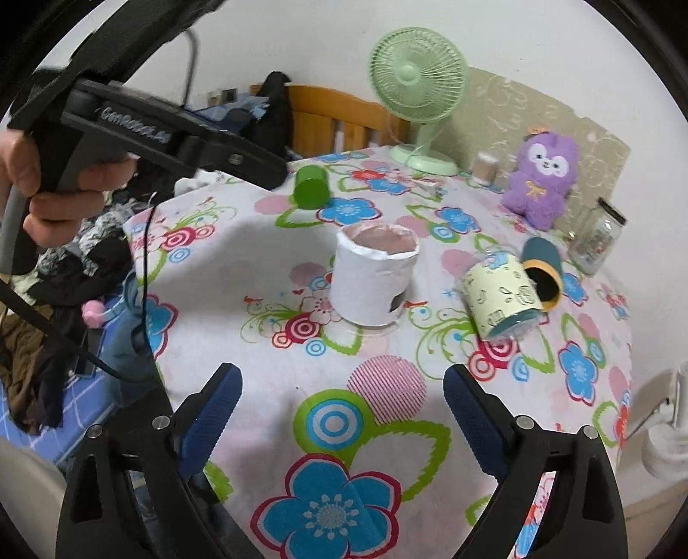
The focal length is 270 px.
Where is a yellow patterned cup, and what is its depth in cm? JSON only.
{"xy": [503, 297], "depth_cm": 19.1}
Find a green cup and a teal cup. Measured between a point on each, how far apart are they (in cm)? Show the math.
Green cup: at (311, 187), depth ~ 32.8 cm
Teal cup: at (543, 267), depth ~ 23.1 cm
Offset in the image plane ~ 28.6 cm
Depth offset = 32.8 - 23.1 = 9.7 cm
Distance = sqrt(offset in the image plane**2 + depth offset**2) = sqrt(28.6**2 + 9.7**2) = 30.2 cm
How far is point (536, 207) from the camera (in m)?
0.401
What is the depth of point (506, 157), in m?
0.484
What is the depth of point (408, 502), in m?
0.130
